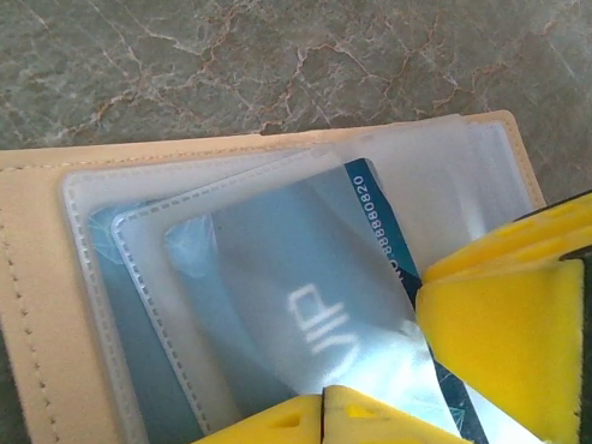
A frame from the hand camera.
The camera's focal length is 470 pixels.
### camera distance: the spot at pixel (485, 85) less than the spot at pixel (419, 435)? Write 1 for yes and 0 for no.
0

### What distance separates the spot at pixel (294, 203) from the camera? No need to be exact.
4 inches.

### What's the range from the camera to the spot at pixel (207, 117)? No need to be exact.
5 inches.

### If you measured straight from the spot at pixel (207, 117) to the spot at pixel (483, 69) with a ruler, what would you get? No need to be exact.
5 inches.

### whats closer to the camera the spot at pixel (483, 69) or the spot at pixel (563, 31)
The spot at pixel (483, 69).

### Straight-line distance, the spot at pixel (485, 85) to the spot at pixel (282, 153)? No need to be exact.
4 inches.

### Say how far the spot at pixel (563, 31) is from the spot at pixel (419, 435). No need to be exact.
9 inches.

